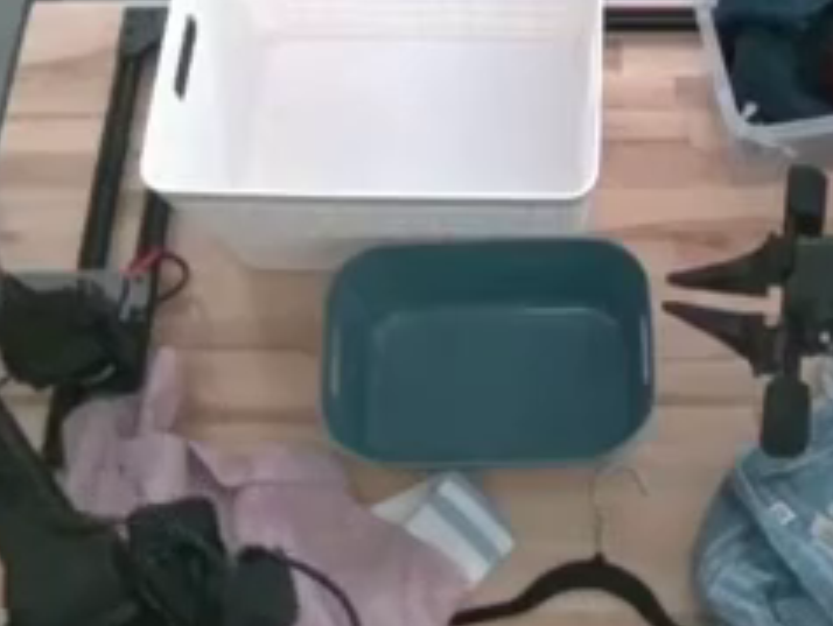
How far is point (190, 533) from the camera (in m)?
0.827
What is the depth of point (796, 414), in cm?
69.1
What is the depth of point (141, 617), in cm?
65.8
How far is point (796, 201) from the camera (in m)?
0.748
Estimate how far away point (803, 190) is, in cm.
75.0
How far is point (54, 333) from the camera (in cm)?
88.7
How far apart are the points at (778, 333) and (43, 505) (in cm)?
45.8
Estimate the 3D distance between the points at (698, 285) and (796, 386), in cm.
10.4
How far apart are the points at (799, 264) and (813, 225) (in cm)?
8.0
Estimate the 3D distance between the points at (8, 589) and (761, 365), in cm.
46.9
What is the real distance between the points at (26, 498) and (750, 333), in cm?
44.5
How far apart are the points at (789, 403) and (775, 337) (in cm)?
5.4
